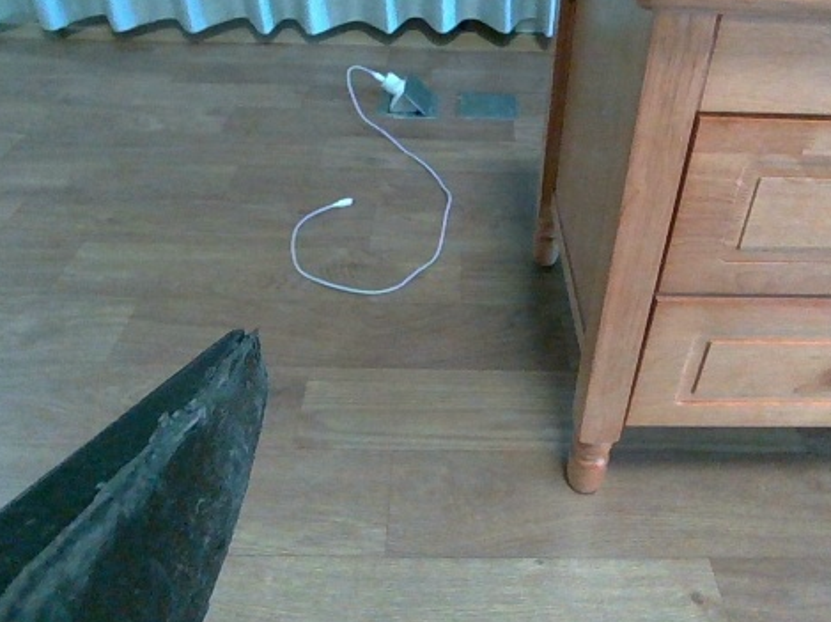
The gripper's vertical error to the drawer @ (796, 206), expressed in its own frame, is 17 centimeters down.
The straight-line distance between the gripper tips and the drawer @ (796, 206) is 44 centimeters.
